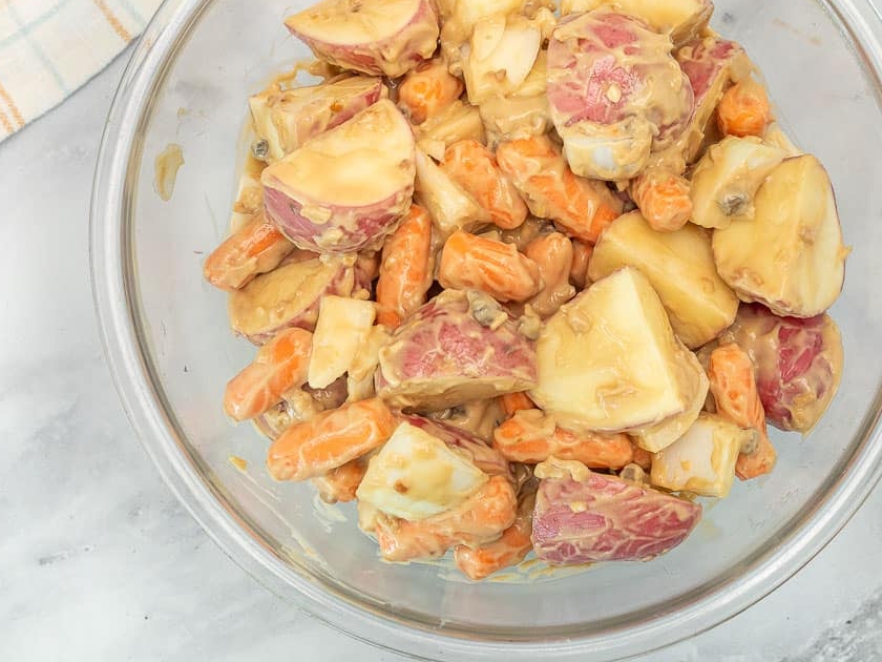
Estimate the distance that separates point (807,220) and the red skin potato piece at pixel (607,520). 10.9 centimetres
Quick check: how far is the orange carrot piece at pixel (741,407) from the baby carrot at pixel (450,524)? 9.6 centimetres
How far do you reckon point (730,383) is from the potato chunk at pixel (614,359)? 4.1 centimetres
